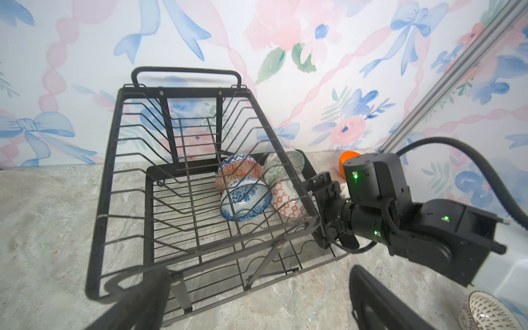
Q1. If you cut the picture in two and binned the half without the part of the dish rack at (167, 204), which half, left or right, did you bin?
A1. right

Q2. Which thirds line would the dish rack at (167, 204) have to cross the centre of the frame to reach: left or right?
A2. right

